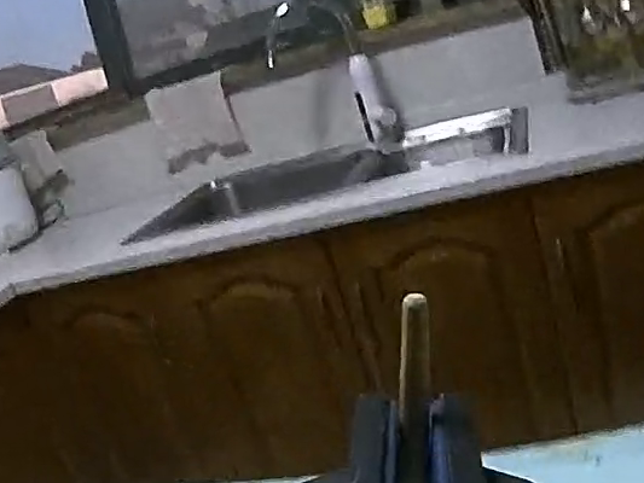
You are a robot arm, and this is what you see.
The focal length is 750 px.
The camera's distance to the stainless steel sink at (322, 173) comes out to 62.3 inches.
